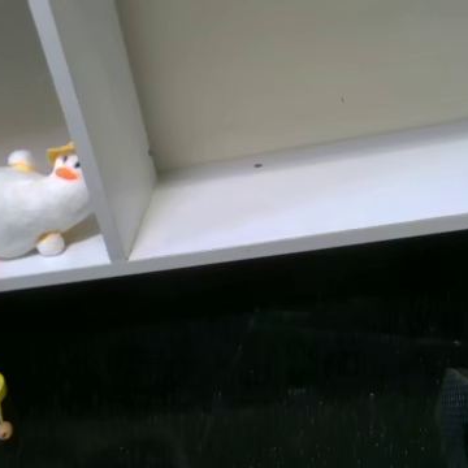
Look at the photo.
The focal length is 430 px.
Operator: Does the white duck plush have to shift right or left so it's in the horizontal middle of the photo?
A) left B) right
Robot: B
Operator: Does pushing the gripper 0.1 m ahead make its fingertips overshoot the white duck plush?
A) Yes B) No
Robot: B
